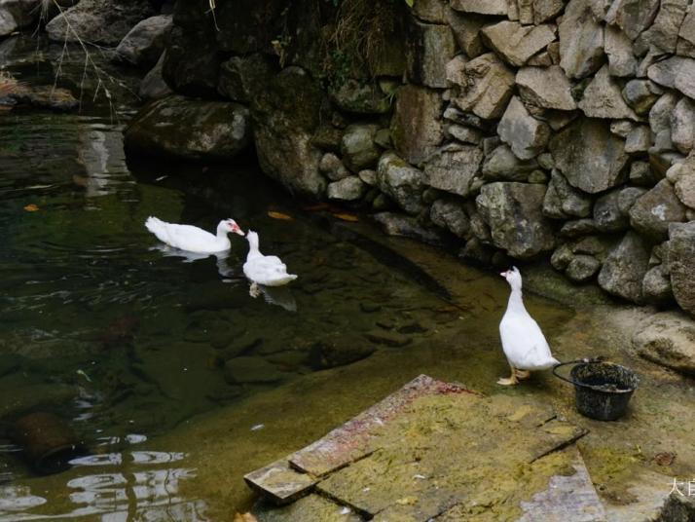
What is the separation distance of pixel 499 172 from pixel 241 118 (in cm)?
413

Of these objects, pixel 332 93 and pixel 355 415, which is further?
pixel 332 93

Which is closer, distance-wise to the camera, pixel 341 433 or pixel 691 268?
pixel 341 433

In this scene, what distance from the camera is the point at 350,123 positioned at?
9516 mm

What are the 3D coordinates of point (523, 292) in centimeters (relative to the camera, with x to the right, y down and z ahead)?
(156, 28, 776)

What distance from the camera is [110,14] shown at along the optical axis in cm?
1859

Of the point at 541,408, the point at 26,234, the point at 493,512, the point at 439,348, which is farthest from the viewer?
the point at 26,234

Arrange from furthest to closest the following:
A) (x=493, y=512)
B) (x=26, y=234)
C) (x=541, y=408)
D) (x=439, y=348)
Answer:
(x=26, y=234) → (x=439, y=348) → (x=541, y=408) → (x=493, y=512)

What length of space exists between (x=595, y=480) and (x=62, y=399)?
3.58 meters

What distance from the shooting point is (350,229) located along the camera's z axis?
927 centimetres

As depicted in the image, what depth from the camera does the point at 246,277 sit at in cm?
837

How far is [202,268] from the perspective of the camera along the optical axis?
856 centimetres

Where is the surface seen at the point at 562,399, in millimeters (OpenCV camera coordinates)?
(1460, 944, 5961)

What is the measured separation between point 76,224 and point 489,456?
231 inches

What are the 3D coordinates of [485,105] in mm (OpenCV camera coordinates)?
(1243, -1402, 7910)

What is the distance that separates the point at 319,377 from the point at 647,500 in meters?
2.59

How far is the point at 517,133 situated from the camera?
25.2 ft

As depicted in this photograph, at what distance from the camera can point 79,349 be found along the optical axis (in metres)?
6.75

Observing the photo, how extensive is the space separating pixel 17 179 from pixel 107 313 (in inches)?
159

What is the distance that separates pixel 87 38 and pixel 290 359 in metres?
14.0

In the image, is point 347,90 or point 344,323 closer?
point 344,323

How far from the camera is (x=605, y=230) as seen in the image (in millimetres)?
7246

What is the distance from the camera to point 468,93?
8047 mm
